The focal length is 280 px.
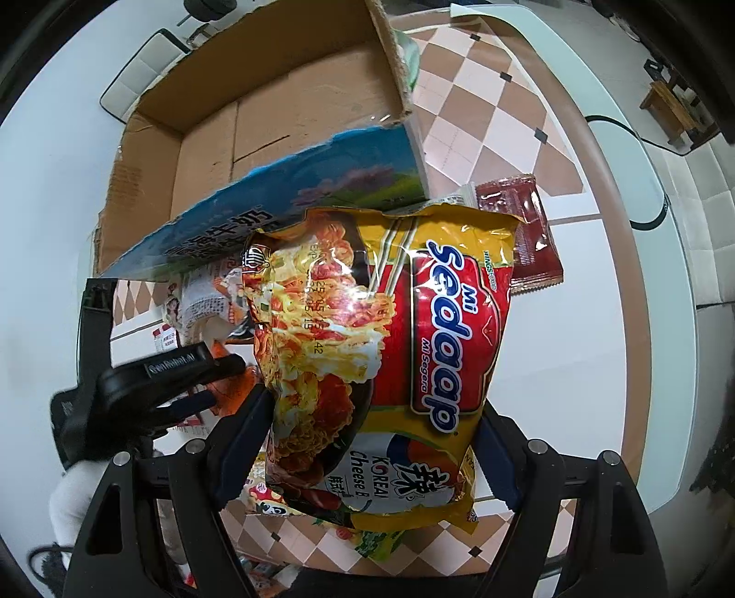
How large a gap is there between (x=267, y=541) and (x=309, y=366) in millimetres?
353

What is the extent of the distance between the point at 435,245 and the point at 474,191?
0.145 meters

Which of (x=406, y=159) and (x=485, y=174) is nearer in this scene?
(x=406, y=159)

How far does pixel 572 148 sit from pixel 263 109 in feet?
1.102

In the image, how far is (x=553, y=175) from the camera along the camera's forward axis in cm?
18.1

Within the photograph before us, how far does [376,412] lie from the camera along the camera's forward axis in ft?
0.292

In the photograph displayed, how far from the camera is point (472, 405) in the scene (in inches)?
3.44

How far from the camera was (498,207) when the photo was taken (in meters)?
0.191

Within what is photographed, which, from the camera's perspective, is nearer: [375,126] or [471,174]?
[375,126]

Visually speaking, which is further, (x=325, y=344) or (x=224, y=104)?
(x=224, y=104)

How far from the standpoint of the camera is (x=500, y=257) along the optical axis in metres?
0.092

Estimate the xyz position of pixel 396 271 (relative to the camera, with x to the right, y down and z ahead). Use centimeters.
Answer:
(1.0, -1.3, 9.2)

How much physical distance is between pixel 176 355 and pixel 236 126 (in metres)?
0.286

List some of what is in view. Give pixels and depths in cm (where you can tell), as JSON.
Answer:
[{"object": "yellow-and-red Mi Sedaap noodle packet", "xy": [381, 349], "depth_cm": 8.8}, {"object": "dark red sachet", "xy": [523, 230]}, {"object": "open cardboard box", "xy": [285, 106], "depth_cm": 25.4}]

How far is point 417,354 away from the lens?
0.087m

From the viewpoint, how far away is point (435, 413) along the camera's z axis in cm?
8.7

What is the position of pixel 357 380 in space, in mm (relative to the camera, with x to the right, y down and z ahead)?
(-2, 22, 89)

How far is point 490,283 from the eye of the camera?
90 mm
